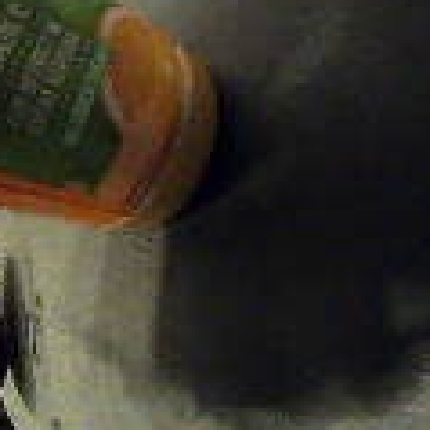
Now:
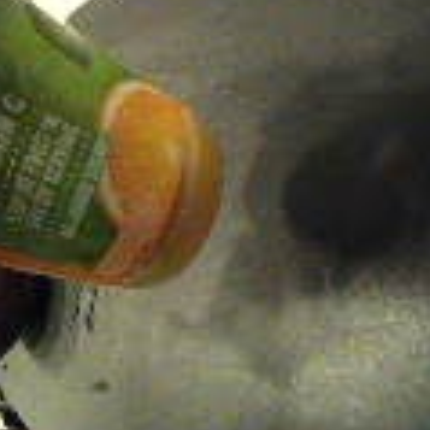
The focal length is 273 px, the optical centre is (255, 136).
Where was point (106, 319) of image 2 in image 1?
[40, 339]
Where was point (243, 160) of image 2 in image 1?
hidden
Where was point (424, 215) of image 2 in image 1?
[342, 75]
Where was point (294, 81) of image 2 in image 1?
[169, 2]
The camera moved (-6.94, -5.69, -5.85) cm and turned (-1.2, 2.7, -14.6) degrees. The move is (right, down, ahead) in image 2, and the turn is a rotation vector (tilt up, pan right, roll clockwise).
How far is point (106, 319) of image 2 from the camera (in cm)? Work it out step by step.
Same point in image 1: (40, 339)
Lens distortion: too large to triangulate
Depth by eye: about 18.9 cm
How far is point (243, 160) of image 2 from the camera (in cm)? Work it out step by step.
Same point in image 1: hidden, so can't triangulate
Depth by eye: about 20.2 cm
